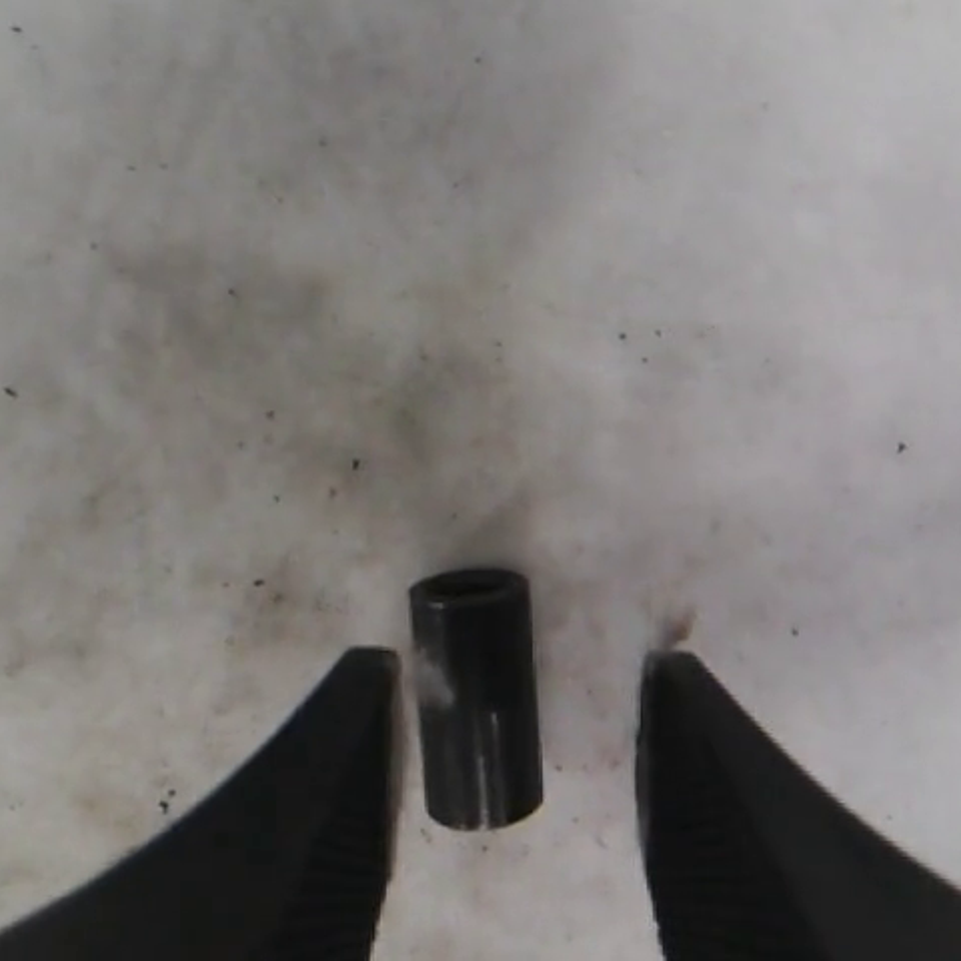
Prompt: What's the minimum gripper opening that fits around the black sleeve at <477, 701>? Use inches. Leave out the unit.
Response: 0.7

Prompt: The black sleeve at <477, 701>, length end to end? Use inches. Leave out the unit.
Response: 1.5

